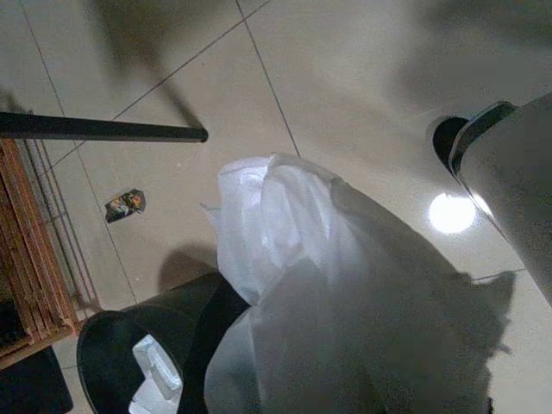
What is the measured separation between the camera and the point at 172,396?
655 millimetres

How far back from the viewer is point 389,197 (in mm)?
577

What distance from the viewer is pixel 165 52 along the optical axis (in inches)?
28.00

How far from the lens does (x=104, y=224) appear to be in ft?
2.984

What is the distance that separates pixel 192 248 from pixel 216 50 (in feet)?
1.355

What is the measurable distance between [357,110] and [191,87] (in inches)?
13.36

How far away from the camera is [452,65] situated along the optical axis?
0.506 metres

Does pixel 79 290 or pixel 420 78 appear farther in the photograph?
pixel 79 290

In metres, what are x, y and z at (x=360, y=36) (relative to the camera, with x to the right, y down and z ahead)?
(0.127, -0.266, 0.549)

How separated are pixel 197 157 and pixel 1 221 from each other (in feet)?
2.004

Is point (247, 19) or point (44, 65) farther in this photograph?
point (44, 65)

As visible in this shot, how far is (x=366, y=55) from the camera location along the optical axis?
0.551m

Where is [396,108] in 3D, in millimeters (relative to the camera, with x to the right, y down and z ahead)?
(183, -153, 548)

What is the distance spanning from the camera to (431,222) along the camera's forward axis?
0.557 meters

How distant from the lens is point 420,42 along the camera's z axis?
517 mm

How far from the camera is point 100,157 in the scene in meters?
0.867

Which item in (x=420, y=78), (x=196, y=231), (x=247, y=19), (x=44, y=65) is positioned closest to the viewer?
(x=420, y=78)

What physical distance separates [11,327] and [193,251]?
63.5 cm

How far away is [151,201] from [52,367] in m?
0.706

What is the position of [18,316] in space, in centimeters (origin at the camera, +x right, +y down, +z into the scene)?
(-72.9, 31.0, 97.5)

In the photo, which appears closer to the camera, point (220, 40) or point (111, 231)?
point (220, 40)

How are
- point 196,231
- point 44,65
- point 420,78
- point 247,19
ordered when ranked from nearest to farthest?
point 420,78 → point 247,19 → point 196,231 → point 44,65

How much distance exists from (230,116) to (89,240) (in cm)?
57.2
